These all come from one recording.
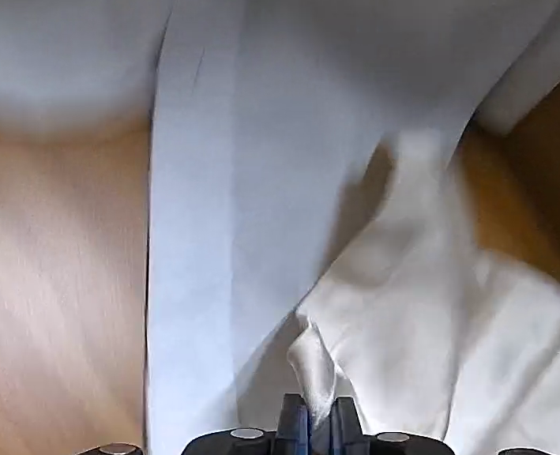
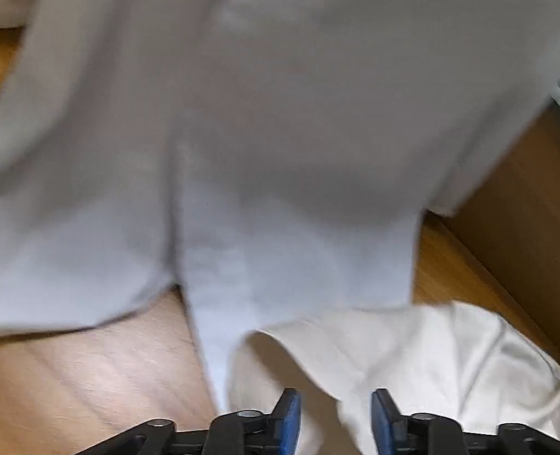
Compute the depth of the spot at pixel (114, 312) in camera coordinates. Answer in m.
The depth is 0.158 meters.

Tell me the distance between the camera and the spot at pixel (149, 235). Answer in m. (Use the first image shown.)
0.194 meters.

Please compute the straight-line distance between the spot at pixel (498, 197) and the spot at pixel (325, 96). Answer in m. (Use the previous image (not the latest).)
It's about 0.133 meters.

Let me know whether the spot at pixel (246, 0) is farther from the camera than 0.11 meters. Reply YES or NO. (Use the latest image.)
YES

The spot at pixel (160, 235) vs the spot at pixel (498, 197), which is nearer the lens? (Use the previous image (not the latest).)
It looks like the spot at pixel (160, 235) is nearer.

